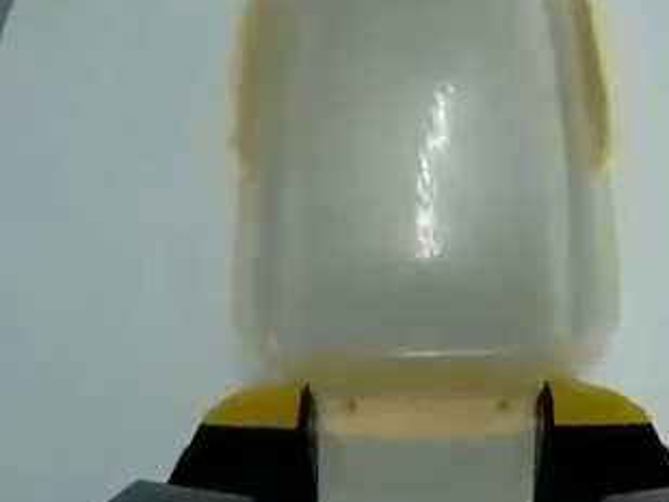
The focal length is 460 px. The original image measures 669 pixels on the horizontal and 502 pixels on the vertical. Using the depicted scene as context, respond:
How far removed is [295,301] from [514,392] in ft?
0.225

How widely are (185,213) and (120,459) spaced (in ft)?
0.322

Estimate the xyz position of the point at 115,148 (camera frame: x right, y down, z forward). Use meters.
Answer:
(-0.084, -0.035, 0.157)

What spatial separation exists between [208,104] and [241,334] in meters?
0.078

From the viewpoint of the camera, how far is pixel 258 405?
4.18 inches

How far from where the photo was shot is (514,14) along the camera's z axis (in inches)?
5.03

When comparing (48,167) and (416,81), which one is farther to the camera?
(48,167)

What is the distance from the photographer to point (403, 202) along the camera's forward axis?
0.132 m

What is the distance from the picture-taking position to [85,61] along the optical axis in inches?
6.53

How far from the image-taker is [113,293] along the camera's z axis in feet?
0.499

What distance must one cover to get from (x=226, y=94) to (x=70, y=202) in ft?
0.254

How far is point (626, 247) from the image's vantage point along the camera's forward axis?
12.0cm

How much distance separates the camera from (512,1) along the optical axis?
12.8 cm

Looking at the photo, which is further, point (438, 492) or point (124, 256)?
point (124, 256)

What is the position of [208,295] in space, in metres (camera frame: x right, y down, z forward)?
(-0.041, 0.015, 0.145)

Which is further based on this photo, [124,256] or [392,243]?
[124,256]

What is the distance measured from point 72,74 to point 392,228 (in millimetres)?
153

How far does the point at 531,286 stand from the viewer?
0.404 feet

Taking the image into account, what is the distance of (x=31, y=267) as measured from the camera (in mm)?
162

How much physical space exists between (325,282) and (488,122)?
6.8cm

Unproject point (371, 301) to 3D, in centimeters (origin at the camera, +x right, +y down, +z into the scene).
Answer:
(1.0, 1.5, 13.2)
